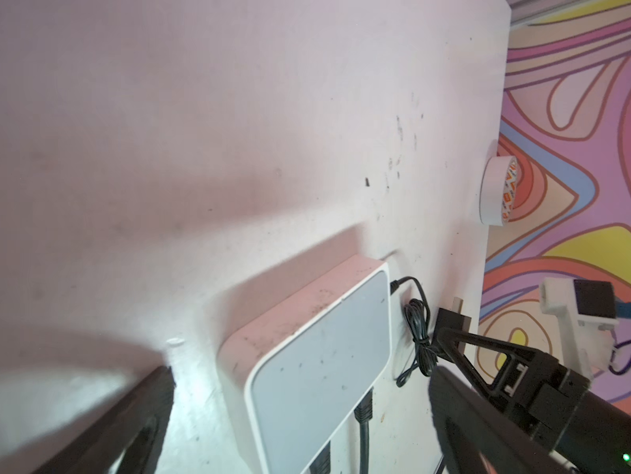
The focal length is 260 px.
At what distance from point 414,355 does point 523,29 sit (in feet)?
1.56

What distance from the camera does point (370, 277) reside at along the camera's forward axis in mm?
147

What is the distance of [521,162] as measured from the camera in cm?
44.1

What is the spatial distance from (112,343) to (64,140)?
0.06 m

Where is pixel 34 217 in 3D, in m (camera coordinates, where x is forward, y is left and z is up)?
(0.064, 0.072, 0.005)

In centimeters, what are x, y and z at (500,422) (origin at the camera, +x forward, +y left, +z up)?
(7.0, -4.6, -4.3)

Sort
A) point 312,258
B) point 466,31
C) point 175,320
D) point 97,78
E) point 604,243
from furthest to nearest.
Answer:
point 604,243 > point 466,31 > point 312,258 > point 175,320 > point 97,78

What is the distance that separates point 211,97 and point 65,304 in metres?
0.08

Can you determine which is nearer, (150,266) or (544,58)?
(150,266)

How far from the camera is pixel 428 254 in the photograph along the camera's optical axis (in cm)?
26.2

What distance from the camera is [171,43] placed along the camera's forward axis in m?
0.08

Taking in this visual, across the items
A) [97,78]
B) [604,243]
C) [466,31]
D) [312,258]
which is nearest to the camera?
[97,78]

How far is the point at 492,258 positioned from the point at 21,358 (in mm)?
582

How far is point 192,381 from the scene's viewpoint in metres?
0.10

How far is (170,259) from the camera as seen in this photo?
8.9 cm

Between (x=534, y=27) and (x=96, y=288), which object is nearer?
(x=96, y=288)

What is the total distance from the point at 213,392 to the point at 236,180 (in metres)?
0.08

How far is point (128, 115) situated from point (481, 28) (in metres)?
0.36

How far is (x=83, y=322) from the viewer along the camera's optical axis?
0.243 feet

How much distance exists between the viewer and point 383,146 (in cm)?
17.9

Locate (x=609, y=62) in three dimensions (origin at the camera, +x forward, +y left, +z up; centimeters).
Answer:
(36.3, -38.1, 21.2)

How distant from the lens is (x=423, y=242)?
0.820ft
